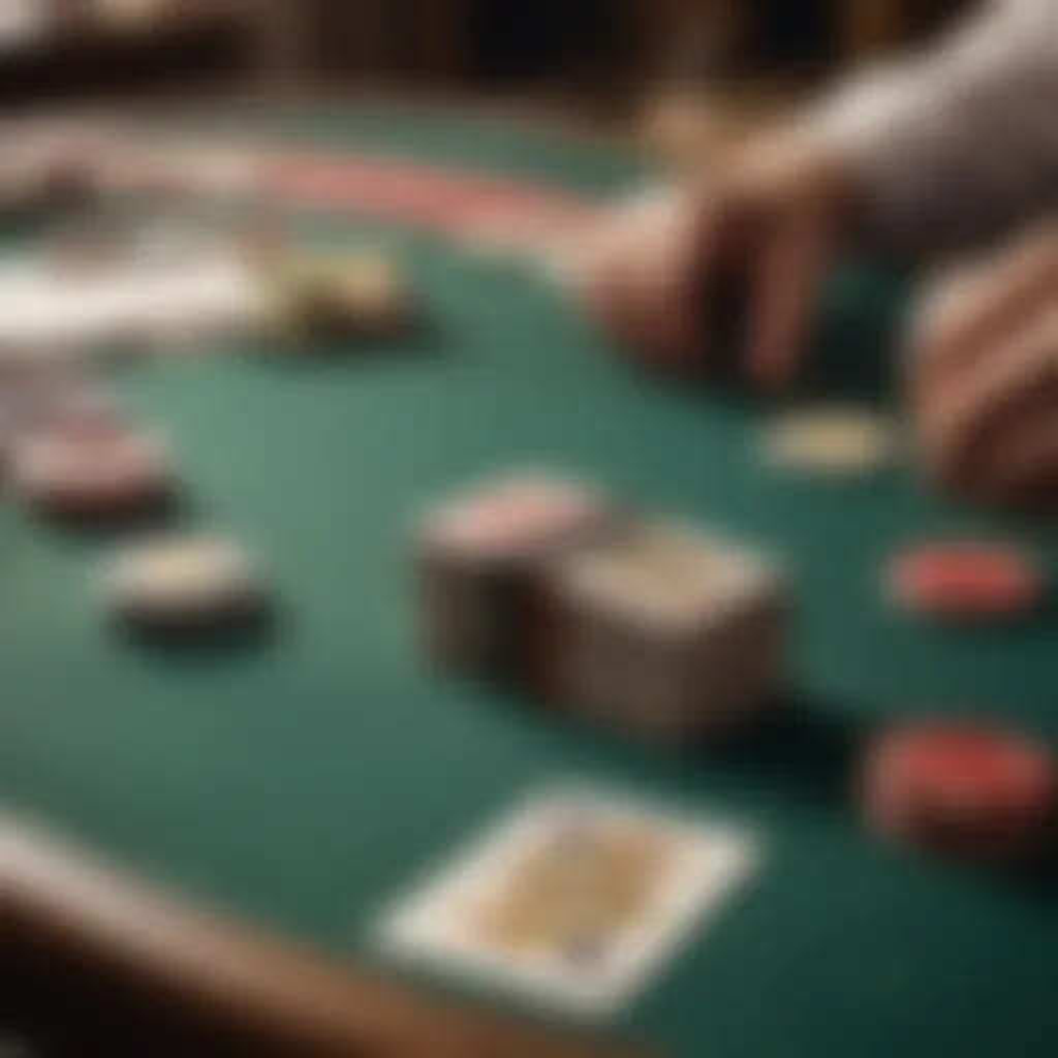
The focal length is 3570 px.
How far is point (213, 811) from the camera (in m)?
0.84
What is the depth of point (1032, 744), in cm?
85.3
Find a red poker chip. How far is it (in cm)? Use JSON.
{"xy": [966, 581], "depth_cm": 94.0}
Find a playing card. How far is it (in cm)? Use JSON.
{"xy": [573, 897], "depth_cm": 80.6}
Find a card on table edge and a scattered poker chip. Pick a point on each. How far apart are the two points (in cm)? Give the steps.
Card on table edge: at (548, 984), depth ≈ 77.1 cm
Scattered poker chip: at (184, 585), depth ≈ 93.2 cm
Difference across the image ≈ 12.6 cm
Depth difference = 93.2 − 77.1 = 16.1 cm
Straight-line distance = √(difference across the image² + depth difference²) = √(12.6² + 16.1²) = 20.4 cm
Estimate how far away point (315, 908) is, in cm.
79.7
